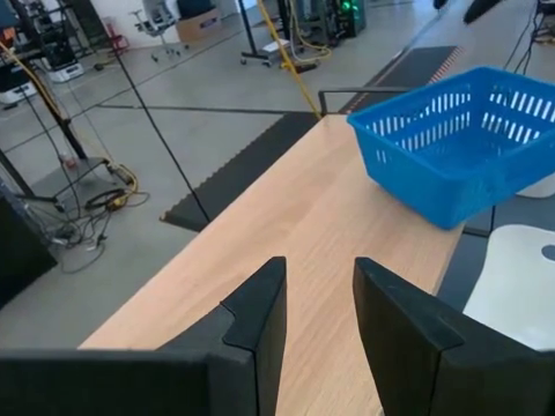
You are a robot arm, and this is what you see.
**Question:** Report the point-to-point distance between the surface at [167, 195] and the surface at [165, 173]. Give it in metres.
**Answer:** 0.33 m.

**Question:** Report the point-to-point distance between the surface at [424, 64] and the surface at [125, 295]. Give it in metres.
**Answer:** 2.86 m.

**Question:** Report the point-to-point distance between the surface at [402, 236] and the surface at [537, 244]. Give it in metres.
**Answer:** 0.15 m.

**Question:** Quick one: depth of the surface at [125, 295]? Give it in metres.
**Answer:** 1.83 m.

**Question:** The surface at [537, 244] vs the surface at [167, 195]: is the first one farther from the camera? Write 1 for yes and 0 for no.
**Answer:** 0

